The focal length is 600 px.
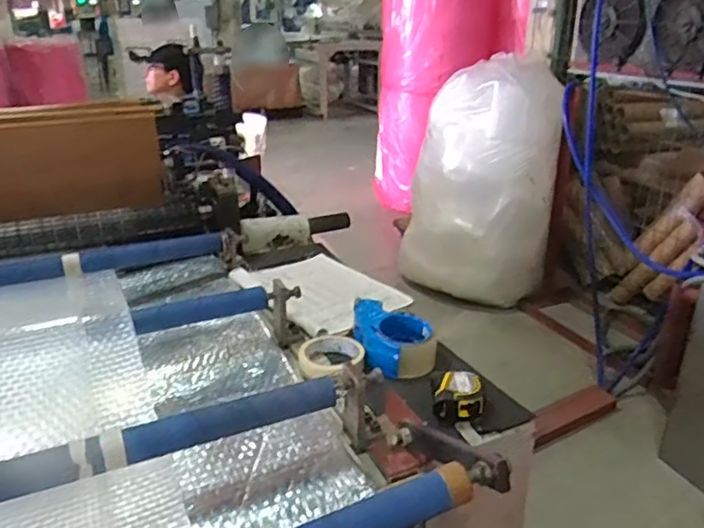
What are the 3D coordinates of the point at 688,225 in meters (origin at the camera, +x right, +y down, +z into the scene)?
(1.324, -0.150, 2.357)

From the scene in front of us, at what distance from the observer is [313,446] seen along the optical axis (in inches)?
27.62

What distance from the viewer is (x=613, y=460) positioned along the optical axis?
6.084 feet

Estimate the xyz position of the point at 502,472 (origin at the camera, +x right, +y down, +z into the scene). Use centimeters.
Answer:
(13.8, 19.1, 54.8)

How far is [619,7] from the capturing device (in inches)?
79.03

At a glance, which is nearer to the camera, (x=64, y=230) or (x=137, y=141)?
(x=64, y=230)

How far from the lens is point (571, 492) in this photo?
5.789 feet

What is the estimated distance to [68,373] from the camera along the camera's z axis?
708 millimetres

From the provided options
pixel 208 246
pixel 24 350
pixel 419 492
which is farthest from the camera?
pixel 208 246

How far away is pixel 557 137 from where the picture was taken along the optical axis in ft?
7.614

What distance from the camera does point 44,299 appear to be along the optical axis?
881 millimetres

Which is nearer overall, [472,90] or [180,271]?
[180,271]

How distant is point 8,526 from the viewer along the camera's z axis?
55.7 cm

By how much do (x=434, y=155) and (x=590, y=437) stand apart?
1337mm

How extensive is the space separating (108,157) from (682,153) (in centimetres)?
231.8

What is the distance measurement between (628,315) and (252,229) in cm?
192.2

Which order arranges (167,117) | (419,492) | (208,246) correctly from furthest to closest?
(167,117) → (208,246) → (419,492)

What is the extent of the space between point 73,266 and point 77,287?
0.099 meters

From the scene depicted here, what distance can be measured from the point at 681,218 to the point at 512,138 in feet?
2.410

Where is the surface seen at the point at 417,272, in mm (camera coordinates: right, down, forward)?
(310, 43, 2836)

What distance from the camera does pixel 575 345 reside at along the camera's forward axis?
236.3 cm

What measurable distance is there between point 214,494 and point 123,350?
22.4cm

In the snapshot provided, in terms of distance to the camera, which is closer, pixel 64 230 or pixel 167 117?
pixel 64 230
